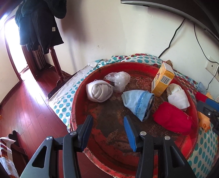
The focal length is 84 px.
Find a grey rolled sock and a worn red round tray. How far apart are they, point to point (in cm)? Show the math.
Grey rolled sock: at (98, 91), depth ≈ 17.2 cm
Worn red round tray: at (79, 98), depth ≈ 17.3 cm
Offset across the image ≈ 4.5 cm
Depth offset = 17.3 − 17.2 = 0.1 cm
Straight-line distance = √(offset across the image² + depth offset²) = √(4.5² + 0.1²) = 4.5 cm
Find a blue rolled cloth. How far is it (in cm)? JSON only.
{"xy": [138, 103], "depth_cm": 14.8}
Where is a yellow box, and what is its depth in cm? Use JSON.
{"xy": [162, 81], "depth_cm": 17.4}
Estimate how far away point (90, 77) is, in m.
0.21
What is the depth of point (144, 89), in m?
0.23
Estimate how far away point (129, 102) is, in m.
0.17
